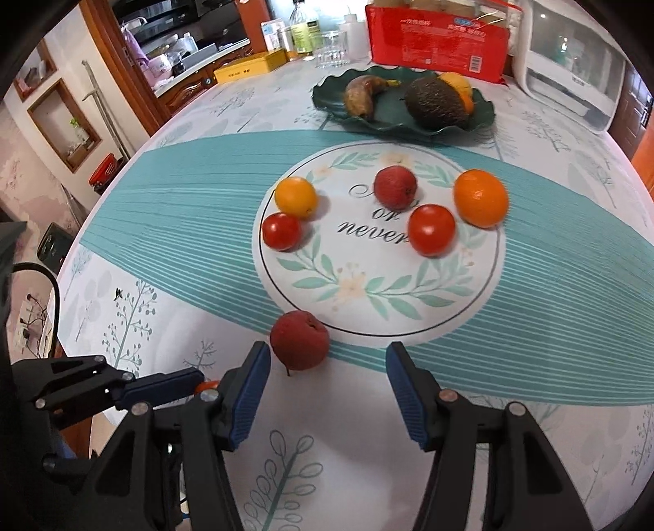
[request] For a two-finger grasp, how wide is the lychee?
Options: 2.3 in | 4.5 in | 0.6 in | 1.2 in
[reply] 1.2 in
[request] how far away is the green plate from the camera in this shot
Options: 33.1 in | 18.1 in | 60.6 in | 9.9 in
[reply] 9.9 in
